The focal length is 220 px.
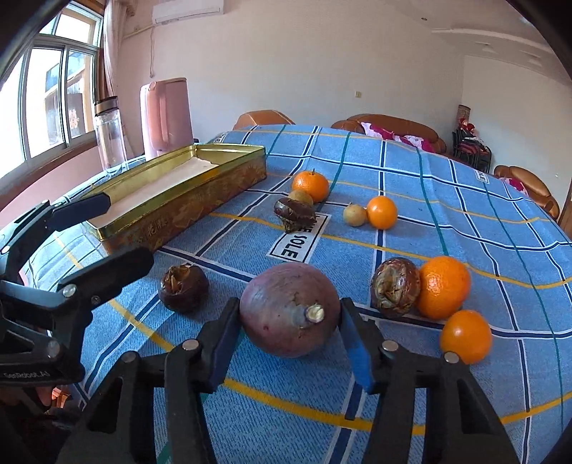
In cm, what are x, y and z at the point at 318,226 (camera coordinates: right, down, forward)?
(3.1, -2.1, 23.1)

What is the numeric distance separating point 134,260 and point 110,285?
0.060ft

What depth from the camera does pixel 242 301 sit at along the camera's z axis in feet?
0.346

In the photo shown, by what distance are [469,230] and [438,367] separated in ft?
0.877

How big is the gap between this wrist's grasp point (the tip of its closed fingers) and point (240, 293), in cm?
4.4

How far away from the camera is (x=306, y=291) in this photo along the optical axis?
0.095m

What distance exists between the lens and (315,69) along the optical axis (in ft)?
6.464

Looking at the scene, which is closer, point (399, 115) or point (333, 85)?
point (333, 85)

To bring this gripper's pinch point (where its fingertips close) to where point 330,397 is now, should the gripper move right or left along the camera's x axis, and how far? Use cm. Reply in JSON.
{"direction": "right", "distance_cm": 2.1}

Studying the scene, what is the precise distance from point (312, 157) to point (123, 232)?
1.146 ft

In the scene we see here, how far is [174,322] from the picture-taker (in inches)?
5.14

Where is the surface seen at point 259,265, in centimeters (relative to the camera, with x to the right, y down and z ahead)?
(-2.4, 1.6, 18.0)

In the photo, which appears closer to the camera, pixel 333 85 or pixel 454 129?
pixel 333 85

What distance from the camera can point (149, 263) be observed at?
94 mm

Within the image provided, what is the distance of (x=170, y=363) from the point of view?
6.1 centimetres

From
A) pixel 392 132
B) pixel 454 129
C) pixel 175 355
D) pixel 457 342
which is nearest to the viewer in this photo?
pixel 175 355

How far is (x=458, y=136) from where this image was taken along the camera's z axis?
2.532 m

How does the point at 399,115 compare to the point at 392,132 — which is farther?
the point at 399,115

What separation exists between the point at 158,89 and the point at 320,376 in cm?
51.4

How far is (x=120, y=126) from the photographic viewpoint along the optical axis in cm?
31.8

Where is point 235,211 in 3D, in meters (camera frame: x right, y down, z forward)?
(-0.064, -0.042, 0.257)

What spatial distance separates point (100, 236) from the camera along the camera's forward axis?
5.53 inches

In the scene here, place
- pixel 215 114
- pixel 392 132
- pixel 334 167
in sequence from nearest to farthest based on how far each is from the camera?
pixel 334 167 < pixel 215 114 < pixel 392 132

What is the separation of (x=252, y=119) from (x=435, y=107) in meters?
3.306

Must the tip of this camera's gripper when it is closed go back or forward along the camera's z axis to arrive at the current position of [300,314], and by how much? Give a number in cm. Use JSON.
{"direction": "back", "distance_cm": 4.3}

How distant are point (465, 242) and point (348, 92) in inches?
112.60

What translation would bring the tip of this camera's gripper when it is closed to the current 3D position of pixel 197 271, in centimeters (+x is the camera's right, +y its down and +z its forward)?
(-6.6, -1.8, 1.7)
